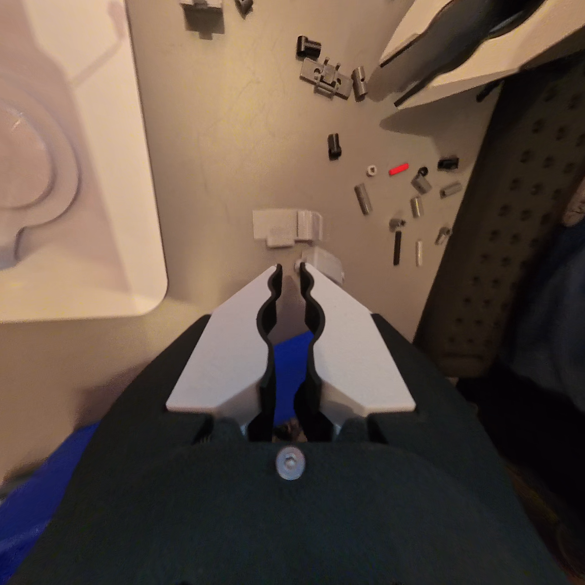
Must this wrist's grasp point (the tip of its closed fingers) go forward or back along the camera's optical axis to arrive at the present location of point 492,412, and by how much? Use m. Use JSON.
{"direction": "forward", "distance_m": 0.131}

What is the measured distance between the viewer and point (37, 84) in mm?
147

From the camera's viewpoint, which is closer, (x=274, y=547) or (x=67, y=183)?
(x=274, y=547)

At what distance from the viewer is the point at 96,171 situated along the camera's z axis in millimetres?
166

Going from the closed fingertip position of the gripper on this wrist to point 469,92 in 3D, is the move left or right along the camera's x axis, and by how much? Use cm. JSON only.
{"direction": "right", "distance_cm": 14.2}

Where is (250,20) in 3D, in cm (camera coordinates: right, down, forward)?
(-2.7, -17.5, 15.8)

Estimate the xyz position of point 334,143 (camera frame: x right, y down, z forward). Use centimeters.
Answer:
(3.1, -11.2, 18.4)

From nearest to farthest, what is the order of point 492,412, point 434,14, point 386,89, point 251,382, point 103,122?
1. point 251,382
2. point 434,14
3. point 103,122
4. point 386,89
5. point 492,412

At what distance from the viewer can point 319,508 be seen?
0.142 ft

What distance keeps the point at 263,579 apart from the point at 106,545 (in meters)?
0.026

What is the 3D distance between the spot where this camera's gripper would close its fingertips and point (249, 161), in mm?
95

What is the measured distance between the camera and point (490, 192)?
0.694 ft

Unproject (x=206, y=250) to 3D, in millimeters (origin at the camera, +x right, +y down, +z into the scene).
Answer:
(-70, -34, 200)

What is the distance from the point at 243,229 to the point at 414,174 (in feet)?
0.501

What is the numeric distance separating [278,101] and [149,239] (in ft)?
0.454

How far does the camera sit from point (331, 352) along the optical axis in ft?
0.258

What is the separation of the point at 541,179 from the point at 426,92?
142mm

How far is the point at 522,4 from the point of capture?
179 mm

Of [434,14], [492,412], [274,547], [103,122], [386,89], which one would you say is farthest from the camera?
[492,412]

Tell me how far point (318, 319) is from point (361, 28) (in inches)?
8.28

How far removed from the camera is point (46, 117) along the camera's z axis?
14.9 centimetres

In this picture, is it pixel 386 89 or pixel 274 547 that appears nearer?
pixel 274 547

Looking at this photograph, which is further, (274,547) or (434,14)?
(434,14)

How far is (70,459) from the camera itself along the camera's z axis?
184mm

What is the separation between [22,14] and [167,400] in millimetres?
229

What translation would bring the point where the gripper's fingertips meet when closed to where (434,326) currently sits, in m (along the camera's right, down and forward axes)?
(0.146, 0.050, 0.099)

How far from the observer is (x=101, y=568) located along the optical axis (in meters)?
0.037
